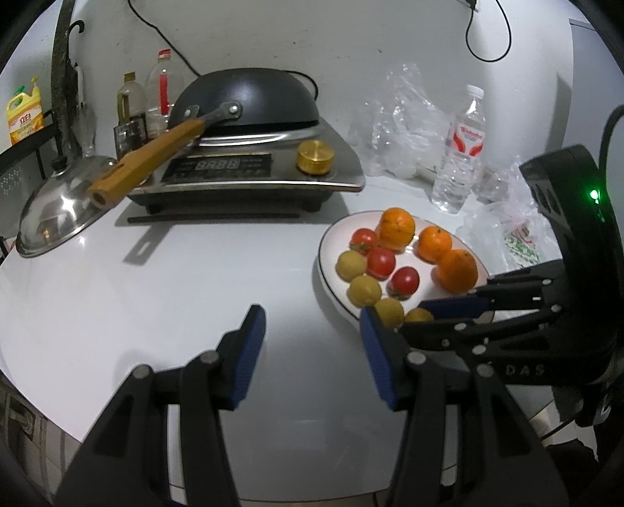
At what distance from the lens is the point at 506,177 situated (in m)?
0.33

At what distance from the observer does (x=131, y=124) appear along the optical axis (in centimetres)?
38.4

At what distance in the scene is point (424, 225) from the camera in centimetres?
26.1

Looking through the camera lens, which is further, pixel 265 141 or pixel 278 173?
pixel 265 141

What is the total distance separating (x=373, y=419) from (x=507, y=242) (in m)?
0.38

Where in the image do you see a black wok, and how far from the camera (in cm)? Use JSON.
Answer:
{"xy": [249, 104], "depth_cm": 29.8}

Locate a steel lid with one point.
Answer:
[57,210]

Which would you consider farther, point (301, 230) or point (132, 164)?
point (301, 230)

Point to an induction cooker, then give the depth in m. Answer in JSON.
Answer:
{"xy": [249, 171], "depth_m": 0.239}

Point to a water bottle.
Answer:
(461, 151)

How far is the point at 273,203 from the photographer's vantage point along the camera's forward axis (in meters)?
0.29

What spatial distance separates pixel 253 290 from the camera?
20.5 cm

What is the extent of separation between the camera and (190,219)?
0.28 metres

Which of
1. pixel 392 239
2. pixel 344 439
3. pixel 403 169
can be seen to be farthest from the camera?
pixel 403 169

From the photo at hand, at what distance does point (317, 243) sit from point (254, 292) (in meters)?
0.09

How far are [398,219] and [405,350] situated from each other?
17.0cm

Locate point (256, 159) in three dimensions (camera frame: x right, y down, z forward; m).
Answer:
(-0.062, -0.106, 0.252)

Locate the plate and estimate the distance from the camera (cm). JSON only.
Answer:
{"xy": [331, 250], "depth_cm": 21.7}

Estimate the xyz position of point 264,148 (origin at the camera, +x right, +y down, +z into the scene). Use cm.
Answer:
(-5.7, -12.8, 26.9)

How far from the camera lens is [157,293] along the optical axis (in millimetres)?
187

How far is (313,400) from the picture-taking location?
136 millimetres

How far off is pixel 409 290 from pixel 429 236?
7.7 cm
